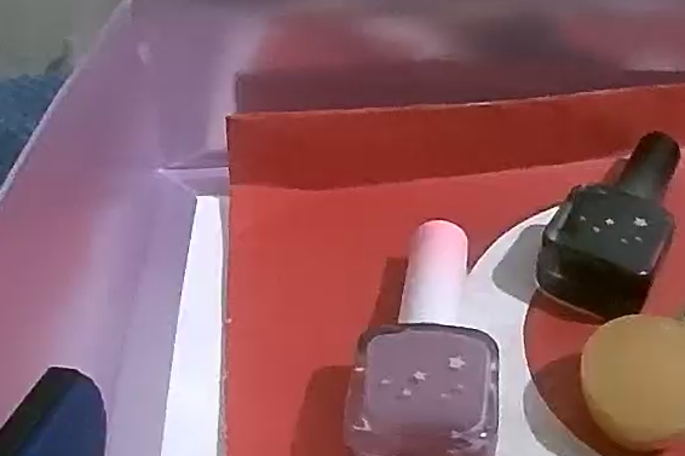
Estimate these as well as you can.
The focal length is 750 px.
<question>Compared with the right side of the image, does the left side show more or less of the black nail polish bottle at (x=606, y=240)?</question>
<answer>less</answer>
<question>To widen the gap between the pink nail polish bottle at (x=425, y=370) and the black nail polish bottle at (x=606, y=240) by nudging only the black nail polish bottle at (x=606, y=240), which side of the black nail polish bottle at (x=606, y=240) do you touch, right or left, in the camera's view?</question>
<answer>left</answer>
